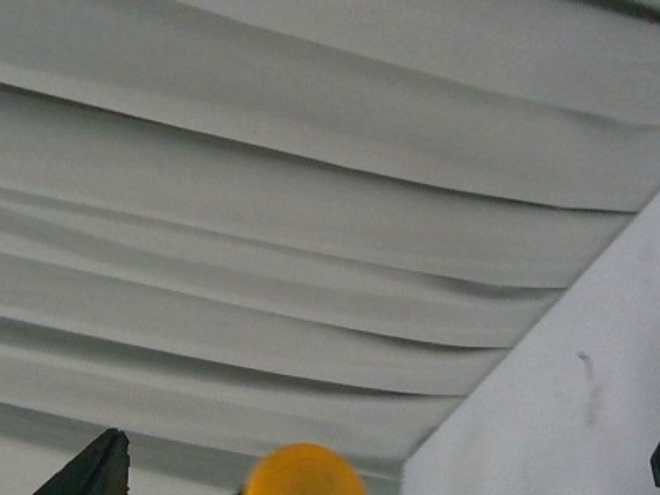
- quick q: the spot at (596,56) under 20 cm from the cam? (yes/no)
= no
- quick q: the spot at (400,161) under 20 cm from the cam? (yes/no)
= no
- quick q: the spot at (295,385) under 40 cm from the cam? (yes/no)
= no
